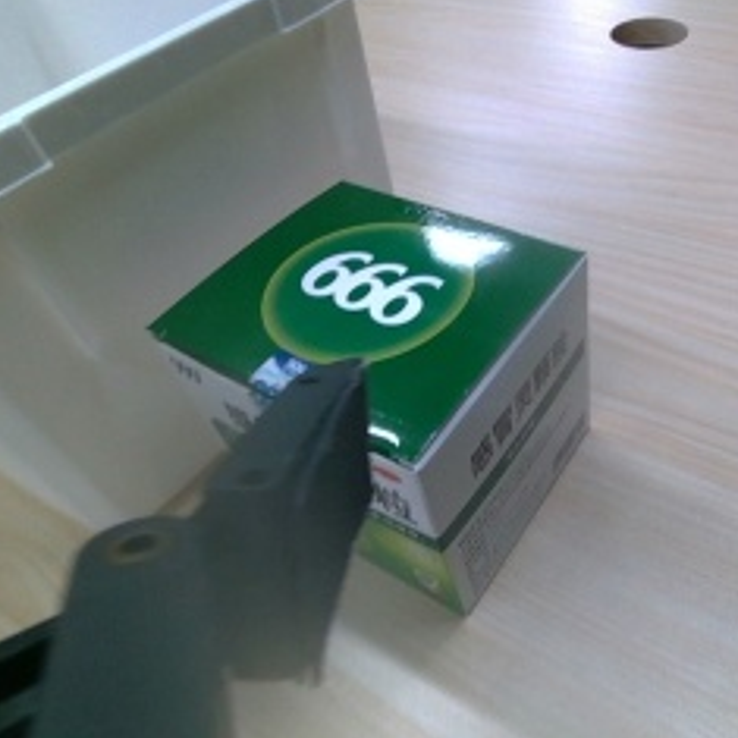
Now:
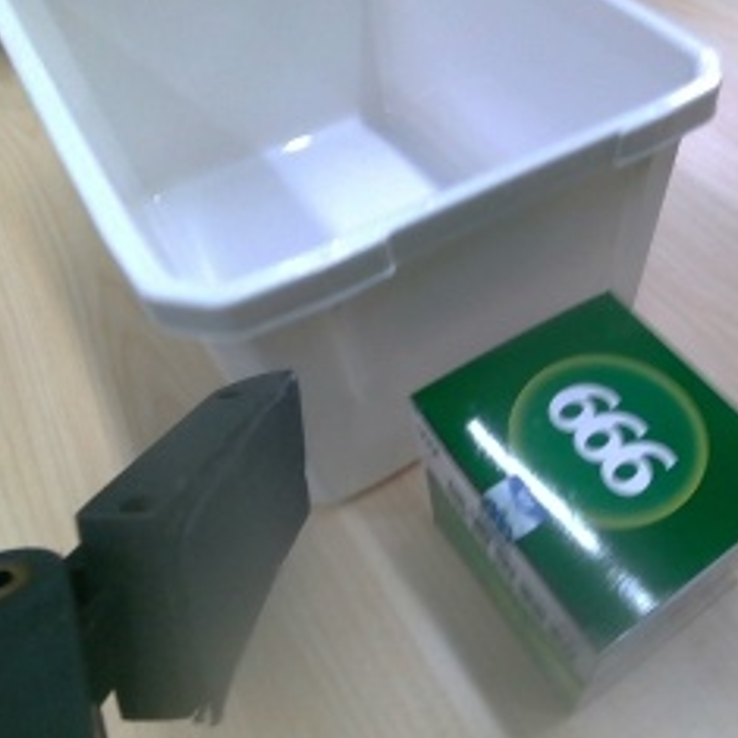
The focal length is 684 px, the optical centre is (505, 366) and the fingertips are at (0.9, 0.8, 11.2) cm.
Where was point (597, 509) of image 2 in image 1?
[372, 345]
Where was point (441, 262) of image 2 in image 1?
[120, 166]
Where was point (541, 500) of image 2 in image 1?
[312, 359]
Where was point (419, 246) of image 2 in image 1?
[75, 136]
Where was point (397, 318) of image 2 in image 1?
[98, 246]
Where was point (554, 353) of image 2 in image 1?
[295, 242]
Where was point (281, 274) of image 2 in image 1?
out of view
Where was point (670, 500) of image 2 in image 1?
[447, 313]
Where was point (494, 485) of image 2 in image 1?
[260, 366]
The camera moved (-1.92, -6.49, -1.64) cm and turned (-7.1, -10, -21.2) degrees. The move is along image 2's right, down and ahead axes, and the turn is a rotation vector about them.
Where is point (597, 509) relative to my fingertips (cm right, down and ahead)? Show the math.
Match in image 1: (372, 345)
Lens distortion: small
Corrected for the turn = (372, 345) rotated by (7.1, 10, 21.2) degrees = (521, 237)
Shift in y = 237 - 509 = -272 px
Pixels from centre = 237 - 366 = -129 px
Depth = (focal length · move down - pixels from centre · move ahead) / shift = (684 · (-6.49) - (-129) · (-1.64)) / (-272) = (-4439.16 - 211.56) / (-272) = -4650.72 / (-272) = 17.1 cm
Right of the camera = (x - centre x) · depth / focal length = (597 - 505) · 17.1 / 684 = 2.3 cm
Down from the camera = (y - centre y) · depth / focal length = (509 - 366) · 17.1 / 684 = 3.6 cm
From the fingertips = (right, down, depth) - fingertips = (2.3, 3.6, 17.1) - (0.9, 0.8, 11.2) = (1.4, 2.8, 5.9) cm
Between the fingers? no
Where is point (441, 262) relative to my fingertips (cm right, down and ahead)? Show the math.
Match in image 1: (120, 166)
Lens distortion: small
Corrected for the turn = (120, 166) rotated by (7.1, 10, 21.2) degrees = (355, -16)
Shift in y = -16 - 262 = -278 px
Pixels from centre = -16 - 366 = -382 px
Depth = (focal length · move down - pixels from centre · move ahead) / shift = (684 · (-6.49) - (-382) · (-1.64)) / (-278) = (-4439.16 - 626.48) / (-278) = -5065.64 / (-278) = 18.2 cm
Right of the camera = (x - centre x) · depth / focal length = (441 - 505) · 18.2 / 684 = -1.7 cm
Down from the camera = (y - centre y) · depth / focal length = (262 - 366) · 18.2 / 684 = -2.8 cm
From the fingertips = (right, down, depth) - fingertips = (-1.7, -2.8, 18.2) - (0.9, 0.8, 11.2) = (-2.6, -3.6, 7.0) cm
Between the fingers? no
